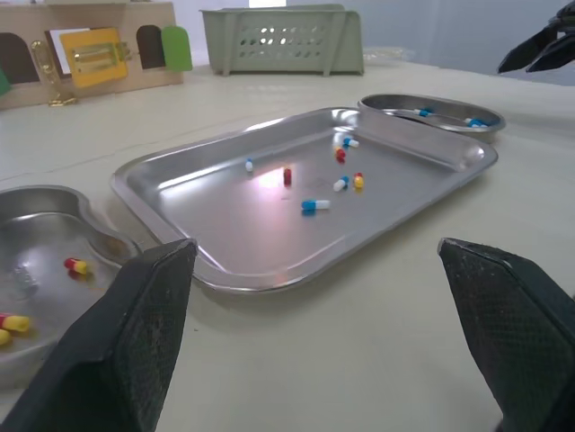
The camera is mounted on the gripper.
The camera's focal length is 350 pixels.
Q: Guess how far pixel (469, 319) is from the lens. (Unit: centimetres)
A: 8.8 cm
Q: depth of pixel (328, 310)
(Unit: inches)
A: 7.4 in
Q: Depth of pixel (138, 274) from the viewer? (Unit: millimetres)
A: 72 mm
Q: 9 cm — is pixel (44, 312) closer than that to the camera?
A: No
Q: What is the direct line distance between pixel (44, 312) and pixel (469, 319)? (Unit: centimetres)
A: 20.4 cm
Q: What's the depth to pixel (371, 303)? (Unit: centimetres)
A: 19.4 cm
